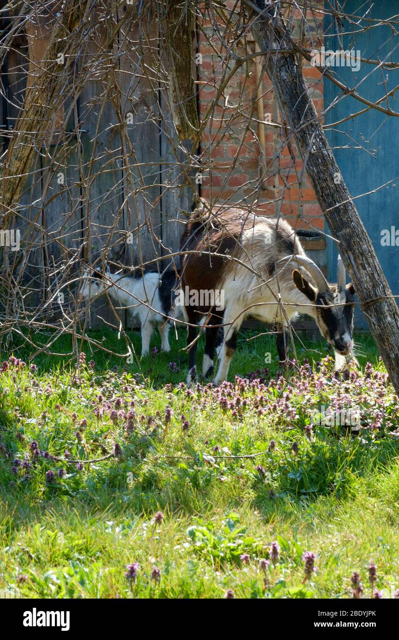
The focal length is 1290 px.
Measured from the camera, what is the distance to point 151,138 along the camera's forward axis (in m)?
14.5

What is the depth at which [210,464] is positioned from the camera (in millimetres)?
7219

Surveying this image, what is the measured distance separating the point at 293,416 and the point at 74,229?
693 cm

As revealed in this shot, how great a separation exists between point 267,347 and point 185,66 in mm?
4623

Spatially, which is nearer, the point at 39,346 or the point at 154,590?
the point at 154,590

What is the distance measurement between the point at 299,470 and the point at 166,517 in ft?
3.78

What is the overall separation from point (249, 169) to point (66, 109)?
2336 millimetres

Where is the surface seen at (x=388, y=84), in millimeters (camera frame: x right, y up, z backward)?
(2155, 2690, -14711)

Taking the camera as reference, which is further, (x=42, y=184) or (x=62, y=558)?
(x=42, y=184)

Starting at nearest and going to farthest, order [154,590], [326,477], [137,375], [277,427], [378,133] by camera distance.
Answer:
[154,590] → [326,477] → [277,427] → [137,375] → [378,133]

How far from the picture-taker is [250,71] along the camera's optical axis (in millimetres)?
12914

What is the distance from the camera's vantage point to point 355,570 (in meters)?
5.19

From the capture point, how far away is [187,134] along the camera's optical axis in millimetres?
9281

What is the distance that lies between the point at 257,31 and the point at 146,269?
7.29 metres

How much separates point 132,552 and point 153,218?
8.72 metres

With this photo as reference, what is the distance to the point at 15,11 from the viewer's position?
41.2ft

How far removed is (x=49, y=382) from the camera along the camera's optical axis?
9.90m

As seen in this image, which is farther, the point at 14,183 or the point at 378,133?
the point at 378,133

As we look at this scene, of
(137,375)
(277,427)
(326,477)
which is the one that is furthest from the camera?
(137,375)

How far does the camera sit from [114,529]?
5.73m

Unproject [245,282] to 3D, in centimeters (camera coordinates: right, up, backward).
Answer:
(40, 32, -1128)

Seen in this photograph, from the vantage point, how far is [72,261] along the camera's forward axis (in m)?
6.64

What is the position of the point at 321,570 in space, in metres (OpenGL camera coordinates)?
(0.49, -1.00, -5.15)
